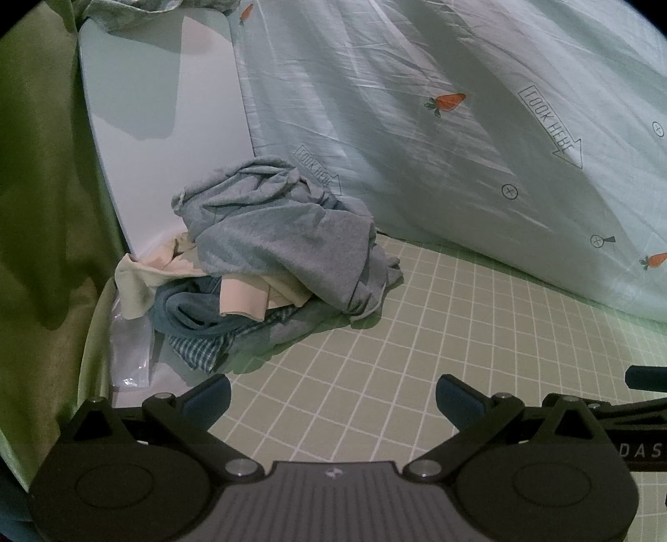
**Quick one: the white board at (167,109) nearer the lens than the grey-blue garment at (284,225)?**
No

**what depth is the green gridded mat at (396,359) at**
391 mm

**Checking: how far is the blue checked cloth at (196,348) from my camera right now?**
358 mm

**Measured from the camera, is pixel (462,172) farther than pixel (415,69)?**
Yes

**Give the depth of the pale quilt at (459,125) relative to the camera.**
411 mm

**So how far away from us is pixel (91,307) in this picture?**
422 mm

